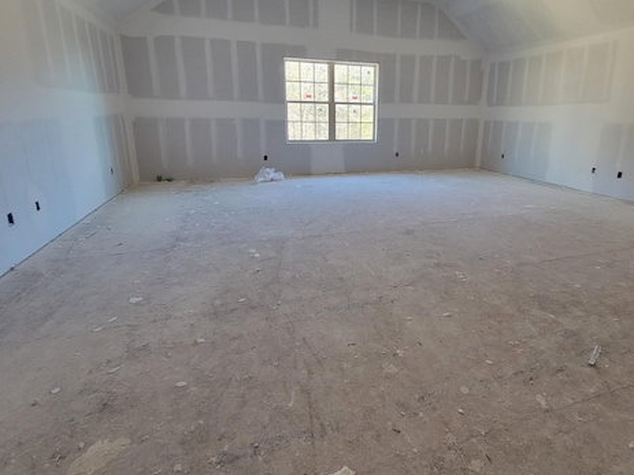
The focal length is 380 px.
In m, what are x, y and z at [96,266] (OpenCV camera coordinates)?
(-1.71, 0.20, 3.23)

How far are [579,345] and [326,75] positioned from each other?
6384 millimetres

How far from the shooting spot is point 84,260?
3353 mm

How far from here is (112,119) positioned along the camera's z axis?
18.8 feet

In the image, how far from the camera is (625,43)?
473 cm

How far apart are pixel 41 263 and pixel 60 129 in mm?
1601

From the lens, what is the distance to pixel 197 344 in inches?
84.1

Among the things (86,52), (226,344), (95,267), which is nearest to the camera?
(226,344)

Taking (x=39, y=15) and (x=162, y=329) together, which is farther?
(x=39, y=15)

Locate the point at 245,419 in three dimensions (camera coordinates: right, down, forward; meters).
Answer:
(-0.27, 0.71, 1.61)

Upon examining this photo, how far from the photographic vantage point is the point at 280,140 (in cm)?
705

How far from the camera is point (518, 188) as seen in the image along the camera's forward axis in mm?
6013

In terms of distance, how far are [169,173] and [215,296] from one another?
4836 mm

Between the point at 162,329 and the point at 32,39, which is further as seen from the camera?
the point at 32,39

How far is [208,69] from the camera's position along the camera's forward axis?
254 inches

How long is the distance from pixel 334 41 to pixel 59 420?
6814mm

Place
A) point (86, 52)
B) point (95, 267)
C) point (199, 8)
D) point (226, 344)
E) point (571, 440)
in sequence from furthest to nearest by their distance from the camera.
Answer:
1. point (199, 8)
2. point (86, 52)
3. point (95, 267)
4. point (226, 344)
5. point (571, 440)

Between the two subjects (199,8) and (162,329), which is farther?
(199,8)

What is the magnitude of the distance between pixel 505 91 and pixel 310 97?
4.03 metres

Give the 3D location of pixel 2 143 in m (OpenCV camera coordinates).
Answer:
(-2.41, -0.76, 3.15)

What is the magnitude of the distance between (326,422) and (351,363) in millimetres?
380

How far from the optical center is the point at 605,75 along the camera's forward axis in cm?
509

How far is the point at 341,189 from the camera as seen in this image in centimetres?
599
